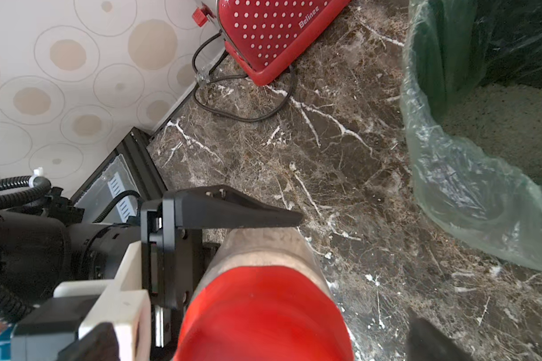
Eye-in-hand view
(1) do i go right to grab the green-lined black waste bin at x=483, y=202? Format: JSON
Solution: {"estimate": true}
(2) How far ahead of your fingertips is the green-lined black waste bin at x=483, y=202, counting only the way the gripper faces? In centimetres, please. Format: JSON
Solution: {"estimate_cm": 10}
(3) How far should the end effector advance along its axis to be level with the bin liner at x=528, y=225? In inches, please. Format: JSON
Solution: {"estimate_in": 3}
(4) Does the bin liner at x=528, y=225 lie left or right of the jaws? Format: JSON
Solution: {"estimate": "right"}
